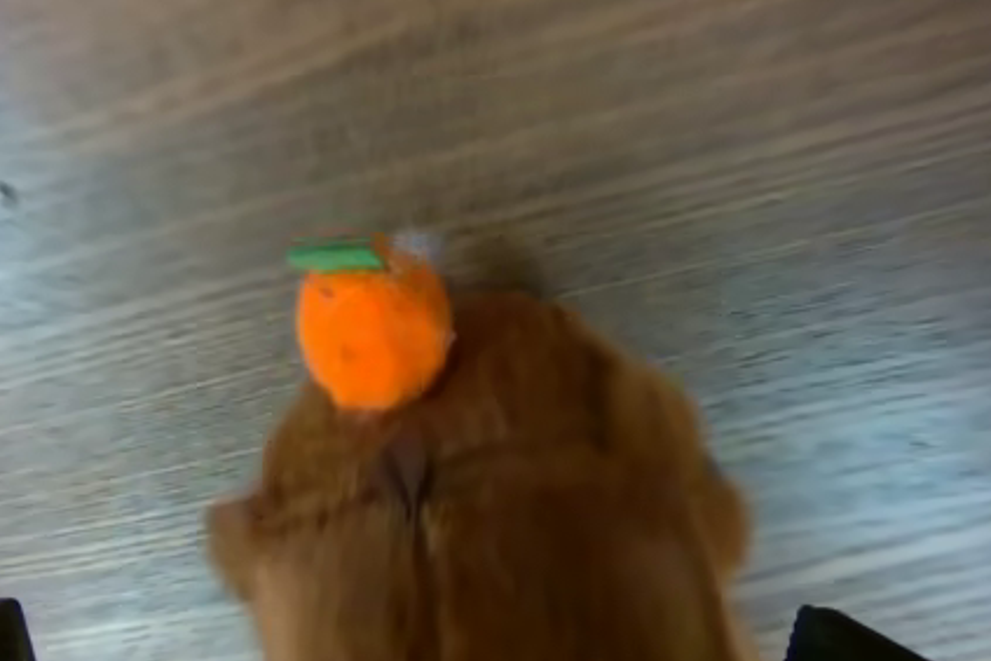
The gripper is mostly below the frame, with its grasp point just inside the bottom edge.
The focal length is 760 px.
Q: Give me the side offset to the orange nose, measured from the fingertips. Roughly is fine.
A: left: 5 millimeters
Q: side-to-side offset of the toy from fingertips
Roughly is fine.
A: right: 9 millimeters
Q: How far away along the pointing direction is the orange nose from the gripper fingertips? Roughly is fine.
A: roughly 16 millimeters
